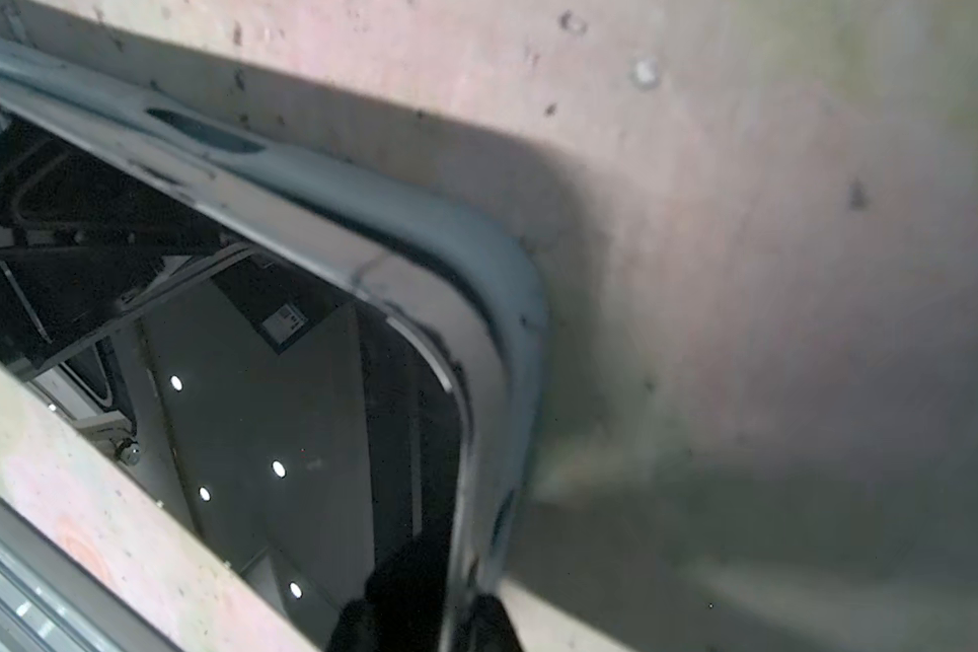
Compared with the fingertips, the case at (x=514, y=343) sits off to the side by 0.013 m to the right.
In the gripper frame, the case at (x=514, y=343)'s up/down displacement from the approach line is 0.042 m up.
